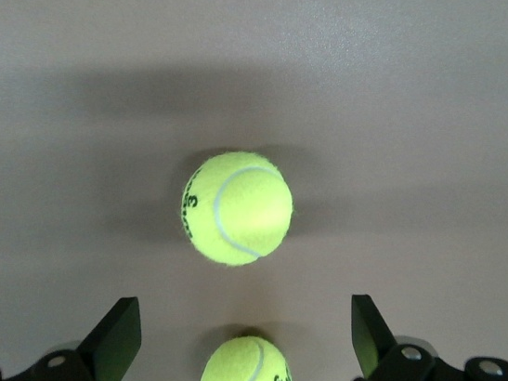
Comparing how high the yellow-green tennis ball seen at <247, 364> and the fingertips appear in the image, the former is lower.
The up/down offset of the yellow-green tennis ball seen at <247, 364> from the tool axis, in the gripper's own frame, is 3 inches down.
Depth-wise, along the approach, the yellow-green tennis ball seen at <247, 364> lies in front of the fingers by 3 inches.
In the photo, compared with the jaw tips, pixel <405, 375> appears lower.
